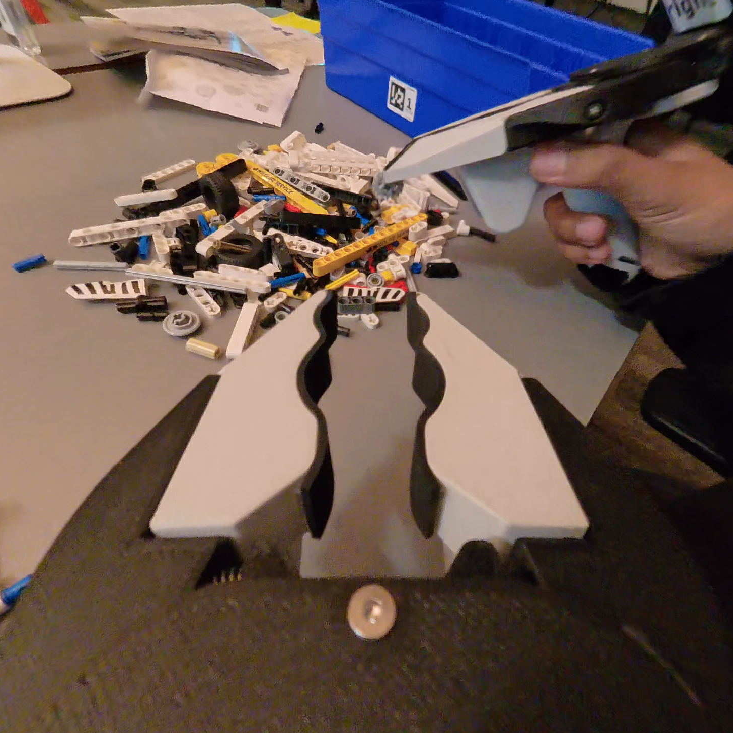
Taking depth into account, what's the distance between the blue plastic bin at 446,47 and the grey tabletop at 25,374? Tell me briefly.

0.373 meters

Give an estimate of the distance between point 514,168 and point 260,354. Tell me briefly.

Around 0.171 meters, point to point.

How far is the grey tabletop at 25,374 from me, looking through this camera? Tell me briefly.

Approximately 0.202 meters.

